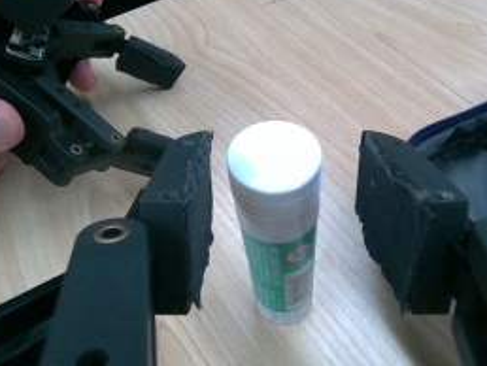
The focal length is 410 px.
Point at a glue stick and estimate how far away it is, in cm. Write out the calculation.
Pixel: (278, 225)
Opposite edges: (238, 222), (316, 222)
Size in pixels = 316 - 238 = 78 px
Real size: about 1.8 cm
Depth = focal length * real size / size in pixels = 410 * 1.8 / 78 = 9.5 cm
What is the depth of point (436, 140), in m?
0.180
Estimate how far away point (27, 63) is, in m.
0.186
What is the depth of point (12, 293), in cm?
19.2
